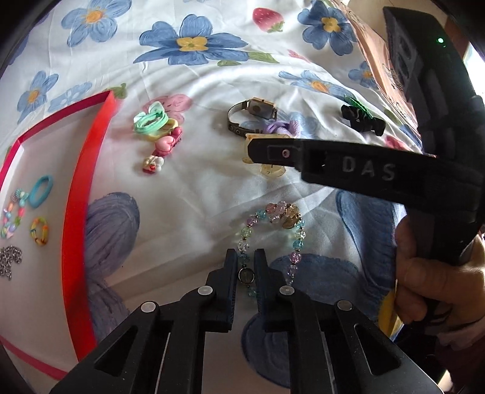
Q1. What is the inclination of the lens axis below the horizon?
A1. 57°

